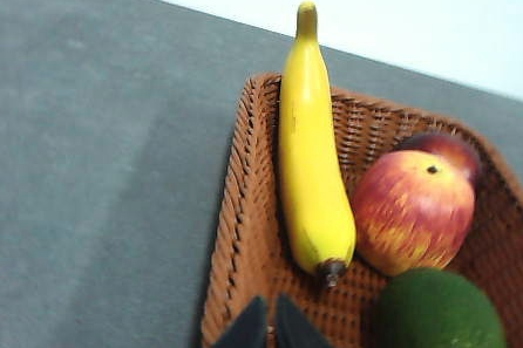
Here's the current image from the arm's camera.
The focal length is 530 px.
the depth at the dark green avocado? Reply in plain English.
Answer:
From where the picture was taken, the dark green avocado is about 22.3 cm away.
need width of the yellow banana
Reply in plain English.
Answer:
The real-world width of the yellow banana is close to 3.8 cm.
Please compute the straight-line distance between the wicker basket located at (240, 196) and the red apple located at (414, 209). Reply in plain English.
Answer:
In the real scene, the wicker basket and the red apple are separated by 9.9 cm, point to point.
Distance of the red apple from the lens? Reply in plain English.
Answer:
The red apple appears at a camera distance of 29.3 cm.
How far does the camera sit from the wicker basket? Reply in plain English.
Answer:
Relative to the camera, the wicker basket sits at a depth of 26.3 cm.
